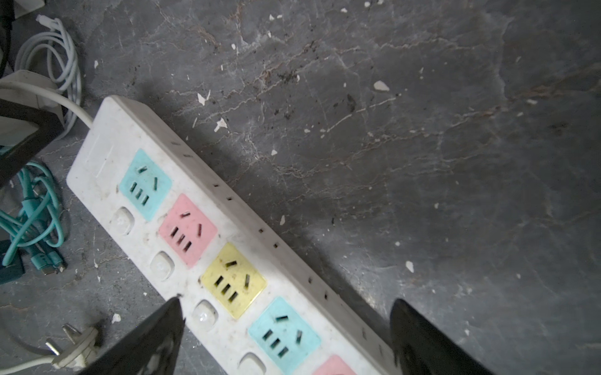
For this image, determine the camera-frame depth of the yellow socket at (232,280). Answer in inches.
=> 5.0 in
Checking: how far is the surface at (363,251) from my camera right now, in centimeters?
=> 13.7 cm
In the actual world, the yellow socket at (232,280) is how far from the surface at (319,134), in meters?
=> 0.102 m
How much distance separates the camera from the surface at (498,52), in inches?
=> 4.4 in
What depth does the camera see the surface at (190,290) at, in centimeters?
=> 13.6 cm
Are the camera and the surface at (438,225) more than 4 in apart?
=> yes
